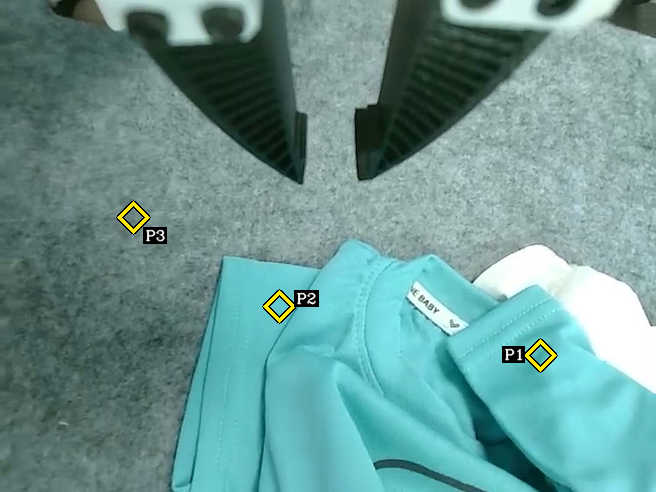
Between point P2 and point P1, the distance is 123 mm.
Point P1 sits 209 mm from the camera.
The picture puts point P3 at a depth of 229 mm.
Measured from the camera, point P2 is 229 mm away.
